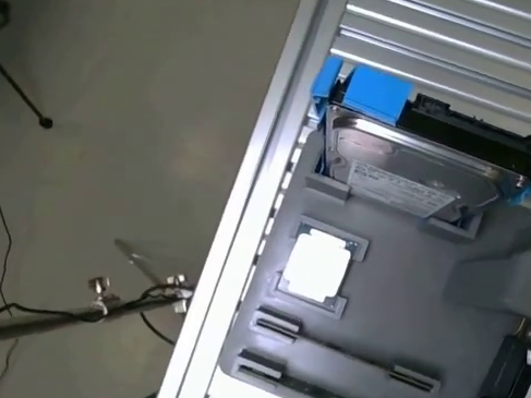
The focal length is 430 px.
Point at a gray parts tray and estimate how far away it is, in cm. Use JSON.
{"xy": [384, 344], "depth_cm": 33.1}
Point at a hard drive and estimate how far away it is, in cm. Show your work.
Location: (420, 166)
Endpoints: (326, 122), (519, 191)
Span in the image = √((519 - 326)² + (191 - 122)²) = 205 px
Actual span ≈ 9.7 cm
Distance = focal length × actual span / span in the image = 430 × 9.7 / 205 = 20.3 cm
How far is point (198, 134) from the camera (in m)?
1.225
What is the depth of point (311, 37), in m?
0.356
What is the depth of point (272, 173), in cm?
34.9
